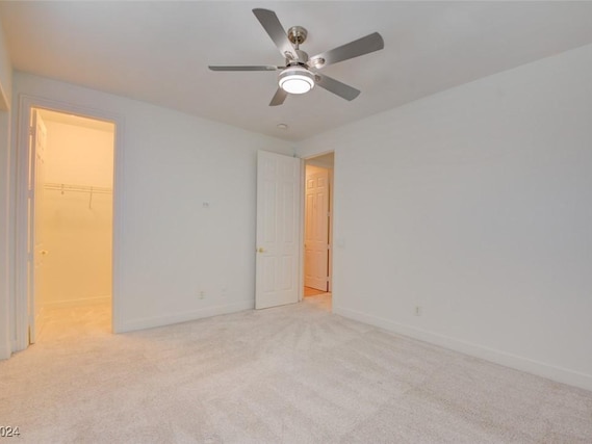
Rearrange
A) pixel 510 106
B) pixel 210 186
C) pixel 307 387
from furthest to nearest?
pixel 210 186 > pixel 510 106 > pixel 307 387

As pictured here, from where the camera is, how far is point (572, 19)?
207cm

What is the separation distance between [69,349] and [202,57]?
3077mm

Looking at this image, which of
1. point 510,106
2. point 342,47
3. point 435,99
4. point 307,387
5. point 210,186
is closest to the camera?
point 342,47

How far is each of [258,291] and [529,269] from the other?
3.24 meters

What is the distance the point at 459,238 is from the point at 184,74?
3.22 meters

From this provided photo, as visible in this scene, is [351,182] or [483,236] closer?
[483,236]

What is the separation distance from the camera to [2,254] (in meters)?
2.65

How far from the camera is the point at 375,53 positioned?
2.45 metres

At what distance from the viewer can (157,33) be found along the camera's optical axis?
2.27 meters

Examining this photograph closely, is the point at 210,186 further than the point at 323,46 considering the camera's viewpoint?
Yes

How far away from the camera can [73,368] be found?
2.50m

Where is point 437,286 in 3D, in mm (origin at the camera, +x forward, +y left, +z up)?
(3176, -1531, -698)

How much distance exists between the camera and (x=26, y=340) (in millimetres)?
2883

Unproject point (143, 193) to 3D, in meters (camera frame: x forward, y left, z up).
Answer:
(3.51, 1.85, 0.34)

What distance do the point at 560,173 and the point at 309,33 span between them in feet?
7.74

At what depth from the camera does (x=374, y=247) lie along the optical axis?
3.80 metres

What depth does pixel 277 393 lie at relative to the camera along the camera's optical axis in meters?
2.17

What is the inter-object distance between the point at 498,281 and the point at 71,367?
3923 millimetres

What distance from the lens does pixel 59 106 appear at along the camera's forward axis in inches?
119

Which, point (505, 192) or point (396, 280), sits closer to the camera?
point (505, 192)

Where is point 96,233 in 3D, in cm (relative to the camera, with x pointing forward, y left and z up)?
(462, 318, -18)

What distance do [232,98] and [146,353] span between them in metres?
2.83
